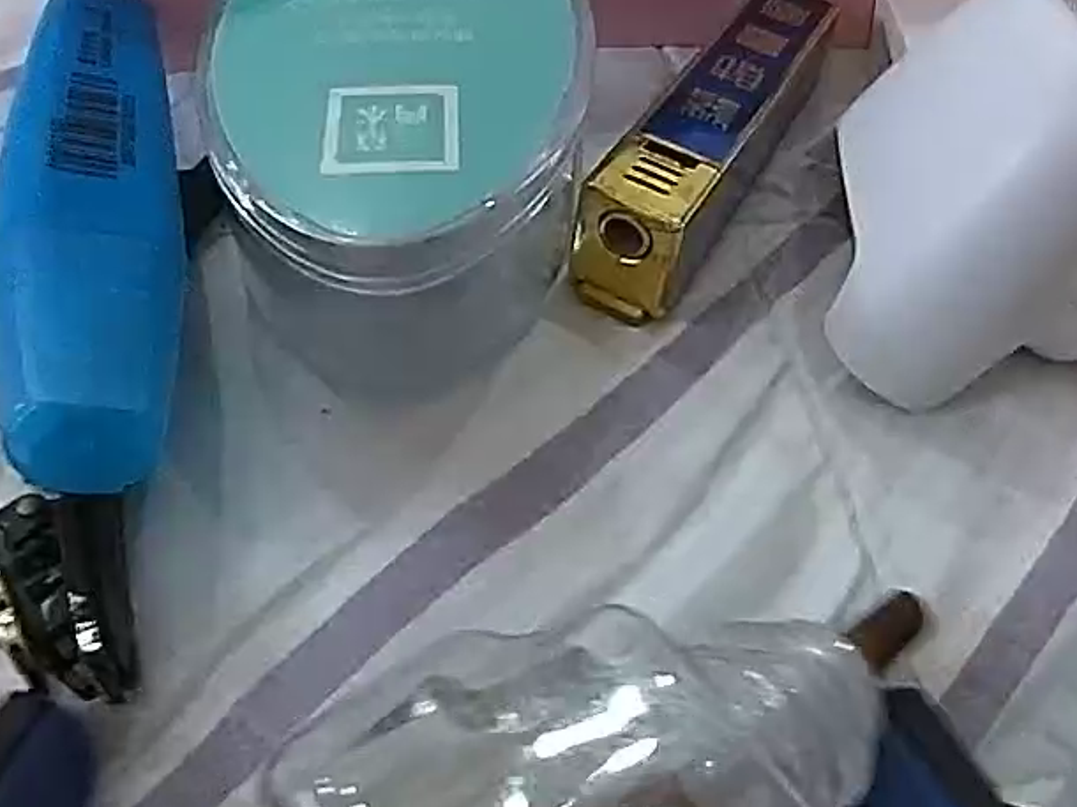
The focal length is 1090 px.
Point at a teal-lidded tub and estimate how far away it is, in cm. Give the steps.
Location: (396, 89)
Opposite edges: (212, 163), (576, 163)
Apparent size = 576 - 212 = 364 px
Real size ≈ 4.3 cm
Distance from the camera = focal length × real size / apparent size = 1090 × 4.3 / 364 = 12.9 cm
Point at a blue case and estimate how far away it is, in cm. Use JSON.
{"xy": [83, 256], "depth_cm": 12.0}
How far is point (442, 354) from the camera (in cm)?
13.8
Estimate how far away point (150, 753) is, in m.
0.11
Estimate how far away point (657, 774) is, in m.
0.10
